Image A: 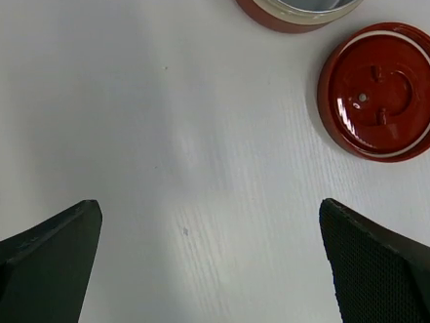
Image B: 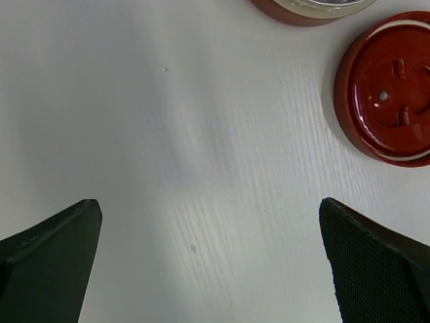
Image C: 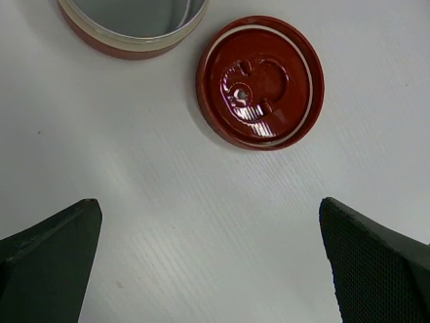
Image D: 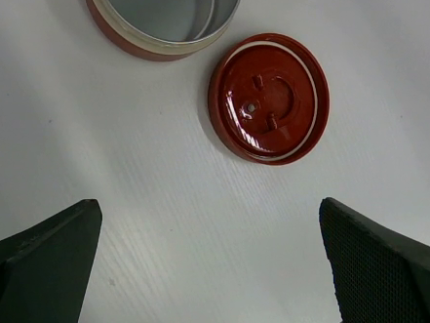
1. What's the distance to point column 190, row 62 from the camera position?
around 0.324 m
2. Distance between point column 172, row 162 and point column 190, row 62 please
around 0.086 m
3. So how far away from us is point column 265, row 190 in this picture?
around 0.355 m
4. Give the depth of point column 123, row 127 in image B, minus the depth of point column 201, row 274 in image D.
-0.060 m
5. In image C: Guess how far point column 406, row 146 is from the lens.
around 0.398 m
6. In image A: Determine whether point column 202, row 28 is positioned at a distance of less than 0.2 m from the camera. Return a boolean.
false
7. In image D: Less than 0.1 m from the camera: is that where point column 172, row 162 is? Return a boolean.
false
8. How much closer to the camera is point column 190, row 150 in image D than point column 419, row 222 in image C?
0.078 m
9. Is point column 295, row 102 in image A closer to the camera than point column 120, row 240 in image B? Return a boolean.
false
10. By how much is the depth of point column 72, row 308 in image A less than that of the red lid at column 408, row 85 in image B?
0.180 m
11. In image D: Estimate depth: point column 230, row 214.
around 0.341 m
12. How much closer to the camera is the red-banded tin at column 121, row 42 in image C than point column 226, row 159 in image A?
0.055 m
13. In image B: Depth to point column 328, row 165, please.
around 0.302 m
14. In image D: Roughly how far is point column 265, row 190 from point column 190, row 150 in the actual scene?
around 0.082 m
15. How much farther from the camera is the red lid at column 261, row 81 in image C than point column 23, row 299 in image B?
0.250 m
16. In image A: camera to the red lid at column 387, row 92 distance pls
around 0.332 m
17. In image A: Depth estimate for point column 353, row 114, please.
around 0.327 m
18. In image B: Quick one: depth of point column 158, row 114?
around 0.275 m
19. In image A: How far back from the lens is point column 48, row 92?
around 0.293 m
